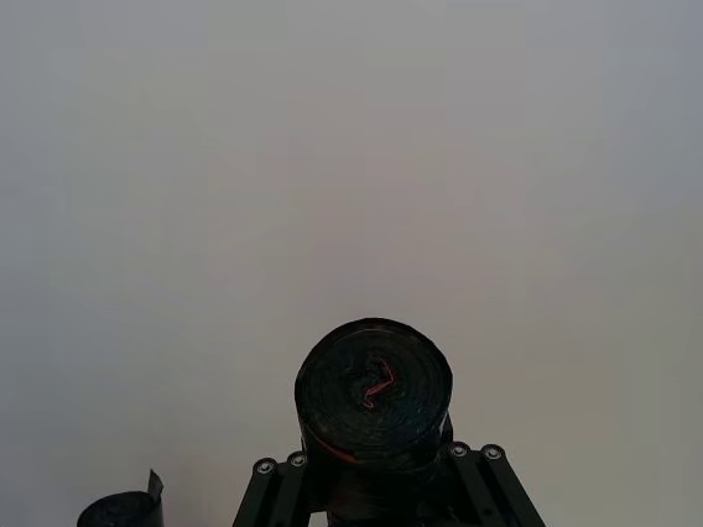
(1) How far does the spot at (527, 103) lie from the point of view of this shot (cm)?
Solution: 32.5 cm
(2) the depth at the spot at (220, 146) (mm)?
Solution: 353 mm
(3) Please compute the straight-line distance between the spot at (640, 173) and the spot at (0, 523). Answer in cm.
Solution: 63.9 cm
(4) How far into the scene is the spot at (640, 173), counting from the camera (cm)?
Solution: 33.3 cm
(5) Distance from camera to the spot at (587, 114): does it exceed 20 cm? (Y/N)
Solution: Y
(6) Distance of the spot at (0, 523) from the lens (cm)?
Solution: 47.3 cm
